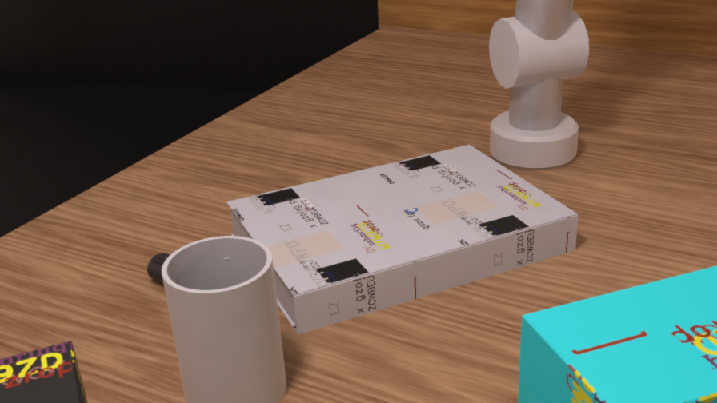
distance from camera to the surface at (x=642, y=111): 92 cm
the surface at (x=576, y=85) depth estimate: 101 cm
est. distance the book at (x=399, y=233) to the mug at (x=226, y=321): 20 cm
